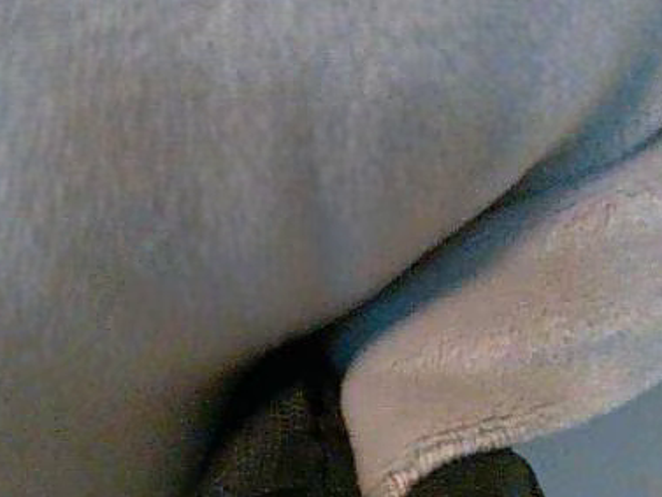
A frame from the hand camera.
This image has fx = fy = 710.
Depth estimate for pixel (106,309), please.
6.1 centimeters
Depth estimate for pixel (32,353), please.
5.9 centimeters
Depth estimate for pixel (218,369), please.
7.2 centimeters
